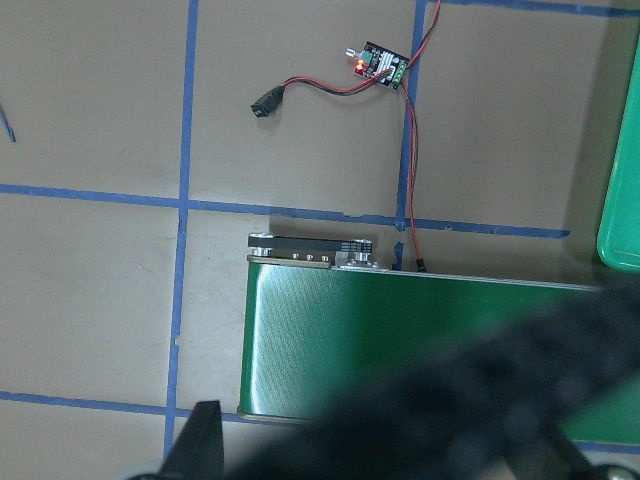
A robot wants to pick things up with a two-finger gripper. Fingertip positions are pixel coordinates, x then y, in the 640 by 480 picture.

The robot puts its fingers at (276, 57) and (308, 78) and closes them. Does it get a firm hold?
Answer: No

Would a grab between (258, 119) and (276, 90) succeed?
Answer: No

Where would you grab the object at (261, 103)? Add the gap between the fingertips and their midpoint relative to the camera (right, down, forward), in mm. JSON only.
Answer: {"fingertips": [[254, 91], [284, 112]], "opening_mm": 40, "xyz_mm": [-57, -149, 495]}

